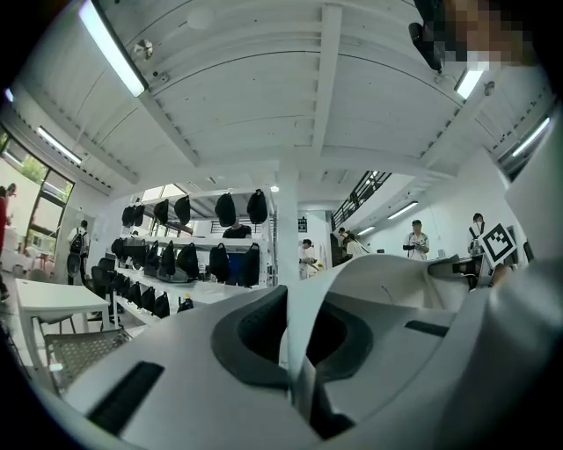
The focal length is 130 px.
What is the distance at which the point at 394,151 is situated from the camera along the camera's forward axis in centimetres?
161.5

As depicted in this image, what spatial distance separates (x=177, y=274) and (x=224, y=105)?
6.148 ft

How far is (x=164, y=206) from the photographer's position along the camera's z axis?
1.01 metres

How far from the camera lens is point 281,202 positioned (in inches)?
59.57

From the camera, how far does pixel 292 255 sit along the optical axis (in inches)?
52.23

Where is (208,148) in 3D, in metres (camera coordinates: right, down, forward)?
(-1.132, -1.133, 1.708)

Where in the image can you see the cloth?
[387, 273]

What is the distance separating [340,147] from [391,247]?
4332mm

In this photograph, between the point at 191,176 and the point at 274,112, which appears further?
the point at 191,176

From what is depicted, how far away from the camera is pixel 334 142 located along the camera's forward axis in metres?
1.65

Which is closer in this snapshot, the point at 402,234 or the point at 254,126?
the point at 254,126

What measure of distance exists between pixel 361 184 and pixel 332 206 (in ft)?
8.86

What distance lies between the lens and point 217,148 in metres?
1.73

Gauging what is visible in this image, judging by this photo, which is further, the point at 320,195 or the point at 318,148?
the point at 320,195

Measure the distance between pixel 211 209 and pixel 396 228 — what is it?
5316 millimetres

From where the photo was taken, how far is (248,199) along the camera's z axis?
3.742 ft

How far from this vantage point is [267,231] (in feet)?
3.02

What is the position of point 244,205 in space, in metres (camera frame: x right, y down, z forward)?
(-0.379, -0.172, 1.267)
